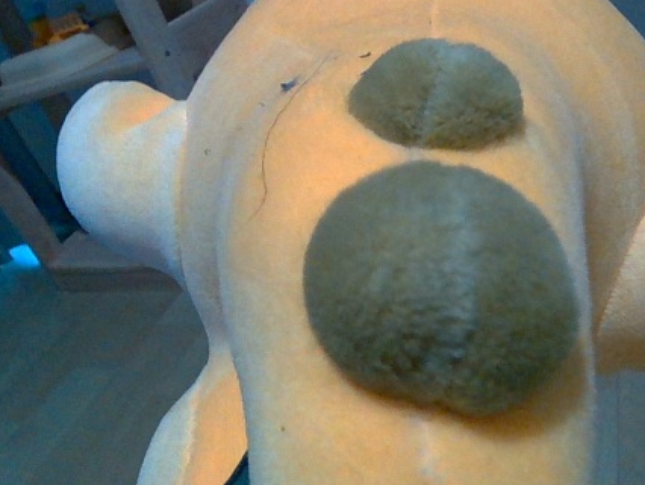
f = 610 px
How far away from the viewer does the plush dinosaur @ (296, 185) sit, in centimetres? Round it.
7 centimetres.
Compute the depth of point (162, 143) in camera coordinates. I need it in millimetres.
It's about 129 millimetres away.
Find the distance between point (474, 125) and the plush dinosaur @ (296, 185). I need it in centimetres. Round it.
Around 2 centimetres, point to point.
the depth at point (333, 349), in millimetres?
Roughly 61 millimetres from the viewpoint.
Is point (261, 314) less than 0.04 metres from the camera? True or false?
False.
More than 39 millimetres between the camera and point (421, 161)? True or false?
True.
